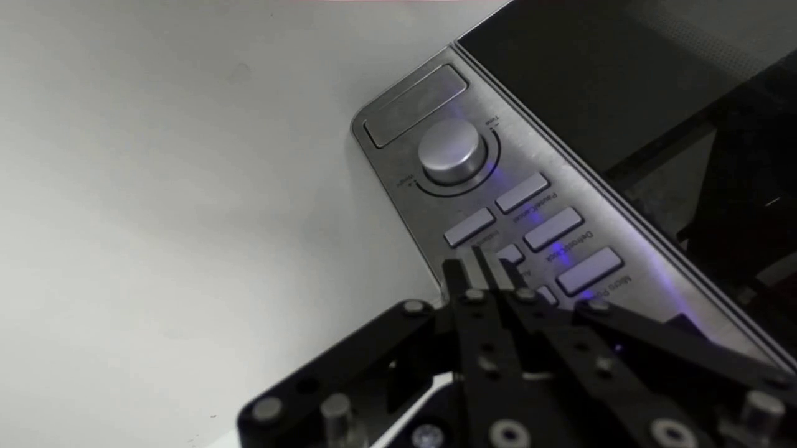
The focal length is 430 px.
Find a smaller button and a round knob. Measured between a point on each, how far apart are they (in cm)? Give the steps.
Smaller button: pixel (480, 219), depth ≈ 18.7 cm
Round knob: pixel (452, 153), depth ≈ 19.9 cm
Offset in the image plane ≈ 3.3 cm
Depth offset = 19.9 - 18.7 = 1.2 cm
Straight-line distance = √(offset in the image plane² + depth offset²) = √(3.3² + 1.2²) = 3.5 cm
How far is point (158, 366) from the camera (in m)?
0.388
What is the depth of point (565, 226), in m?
0.170
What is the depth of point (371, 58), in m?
0.248
